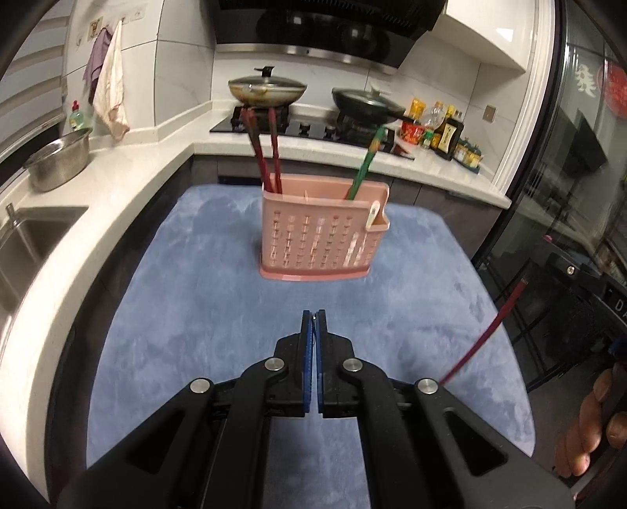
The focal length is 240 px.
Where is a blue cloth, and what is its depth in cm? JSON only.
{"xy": [199, 311], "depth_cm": 30.8}
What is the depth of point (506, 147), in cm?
81.5
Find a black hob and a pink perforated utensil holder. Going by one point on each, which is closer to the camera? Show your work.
Black hob: at (347, 131), depth ≈ 88.7 cm
Pink perforated utensil holder: at (316, 237), depth ≈ 33.2 cm
Depths: 33.2 < 88.7
Closer to the camera: pink perforated utensil holder
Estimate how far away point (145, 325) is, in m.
0.27
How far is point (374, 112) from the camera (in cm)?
78.6
